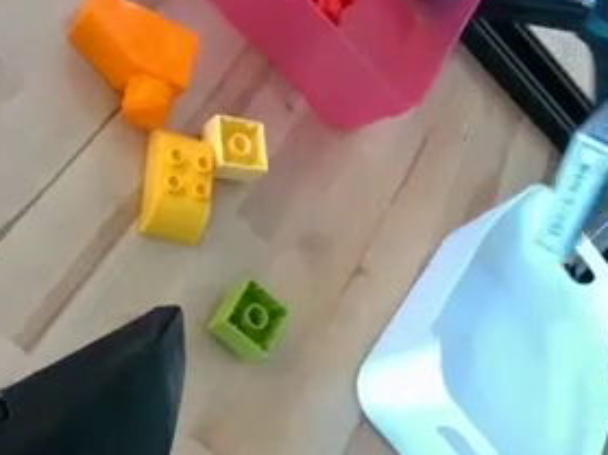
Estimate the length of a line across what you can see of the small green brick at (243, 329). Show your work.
True size ≈ 3.7 cm
Endpoints: (228, 349), (271, 296)
Apparent size = sqrt((271 - 228)^2 + (349 - 296)^2) = 68 px
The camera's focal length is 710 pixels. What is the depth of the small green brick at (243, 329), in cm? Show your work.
Distance from the camera = focal length * true size / apparent size = 710 * 3.7 / 68 = 38.6 cm
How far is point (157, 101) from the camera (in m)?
0.382
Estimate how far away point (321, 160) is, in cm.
47.8
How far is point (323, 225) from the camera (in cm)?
46.1
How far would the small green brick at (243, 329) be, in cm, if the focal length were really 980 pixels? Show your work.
Distance from the camera = focal length * true size / apparent size = 980 * 3.7 / 68 = 53.3 cm
